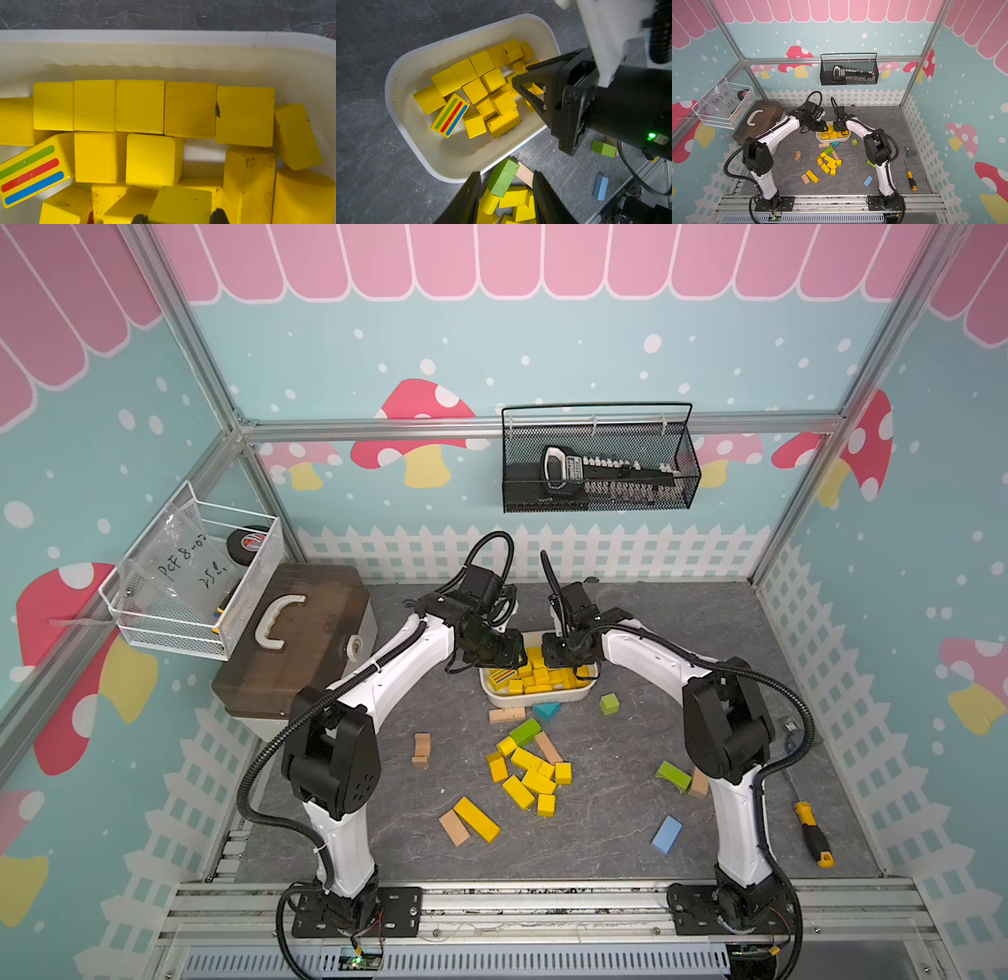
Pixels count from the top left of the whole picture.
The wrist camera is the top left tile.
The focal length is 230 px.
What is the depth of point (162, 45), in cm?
10.1
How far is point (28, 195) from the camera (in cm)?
15.5
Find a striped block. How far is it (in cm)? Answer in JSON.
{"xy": [32, 175], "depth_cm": 15.5}
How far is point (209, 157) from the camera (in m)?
0.158
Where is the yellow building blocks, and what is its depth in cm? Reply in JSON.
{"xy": [140, 105], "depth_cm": 14.1}
